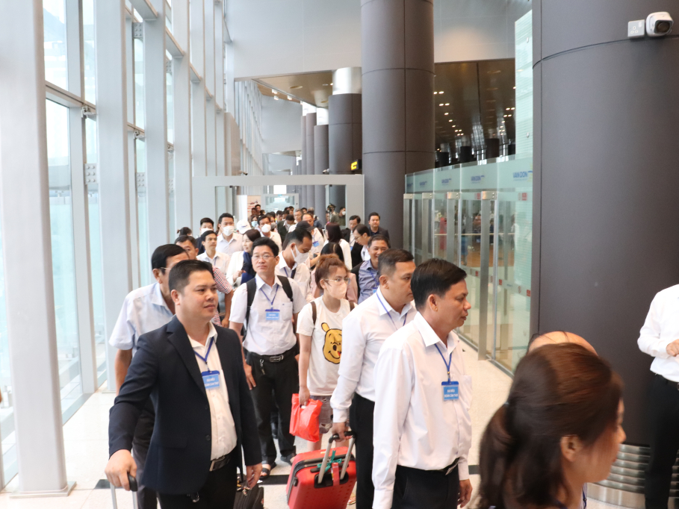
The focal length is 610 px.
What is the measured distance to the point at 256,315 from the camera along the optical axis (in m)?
4.93

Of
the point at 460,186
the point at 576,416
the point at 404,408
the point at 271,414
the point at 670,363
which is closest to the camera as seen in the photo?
the point at 576,416

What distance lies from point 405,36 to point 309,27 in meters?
8.68

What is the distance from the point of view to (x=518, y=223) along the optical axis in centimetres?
738

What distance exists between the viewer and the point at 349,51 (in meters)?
22.3

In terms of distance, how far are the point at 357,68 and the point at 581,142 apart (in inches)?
761

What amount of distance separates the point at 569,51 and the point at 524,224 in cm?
303

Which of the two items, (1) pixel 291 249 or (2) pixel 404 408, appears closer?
(2) pixel 404 408

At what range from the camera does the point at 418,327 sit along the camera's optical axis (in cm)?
262

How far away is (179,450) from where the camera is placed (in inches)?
101

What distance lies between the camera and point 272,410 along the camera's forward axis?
5430 millimetres

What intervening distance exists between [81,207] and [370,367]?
4.58 metres

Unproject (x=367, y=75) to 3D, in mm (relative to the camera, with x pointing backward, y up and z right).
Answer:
(-15260, 4478, 686)

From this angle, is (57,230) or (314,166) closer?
(57,230)

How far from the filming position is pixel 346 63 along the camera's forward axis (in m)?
22.3

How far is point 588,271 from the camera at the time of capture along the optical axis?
4425 mm

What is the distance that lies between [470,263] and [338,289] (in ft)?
17.7

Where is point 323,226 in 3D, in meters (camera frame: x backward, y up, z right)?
(-20.96, 0.96, -0.57)

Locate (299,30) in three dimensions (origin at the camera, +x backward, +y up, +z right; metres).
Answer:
(-22.47, 8.26, -1.49)

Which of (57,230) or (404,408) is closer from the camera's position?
(404,408)

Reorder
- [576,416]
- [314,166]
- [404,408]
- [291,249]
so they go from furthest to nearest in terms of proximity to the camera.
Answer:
[314,166], [291,249], [404,408], [576,416]

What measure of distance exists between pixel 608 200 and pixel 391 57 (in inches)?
448

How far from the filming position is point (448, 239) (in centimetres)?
1031
